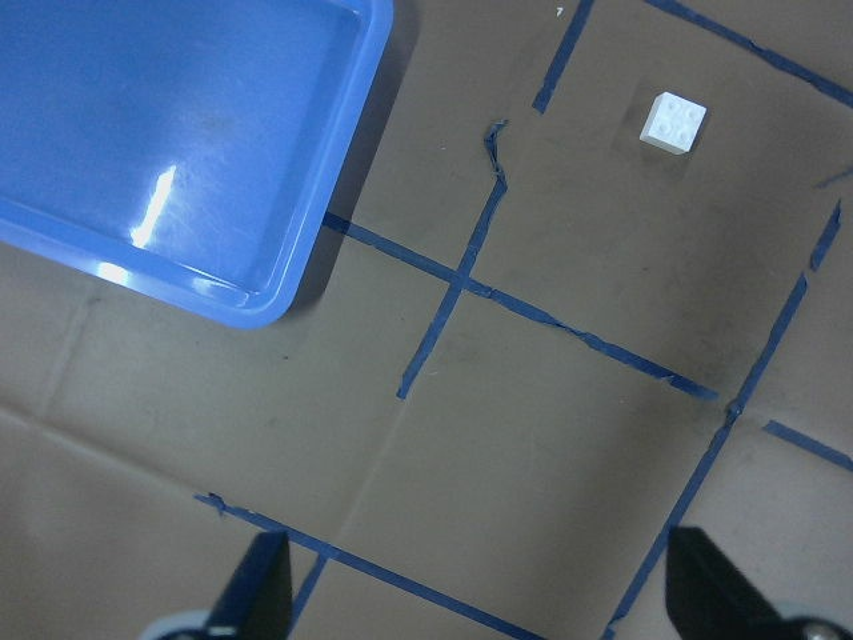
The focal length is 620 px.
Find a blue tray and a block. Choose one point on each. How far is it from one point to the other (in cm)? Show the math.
Blue tray: at (176, 132), depth ≈ 44.9 cm
Block: at (673, 123), depth ≈ 43.1 cm
Offset in the image plane ≈ 35.6 cm
Depth offset = 44.9 − 43.1 = 1.8 cm
Straight-line distance = √(offset in the image plane² + depth offset²) = √(35.6² + 1.8²) = 35.6 cm
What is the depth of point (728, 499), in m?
0.49
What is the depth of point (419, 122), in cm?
44.9
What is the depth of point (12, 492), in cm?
48.6
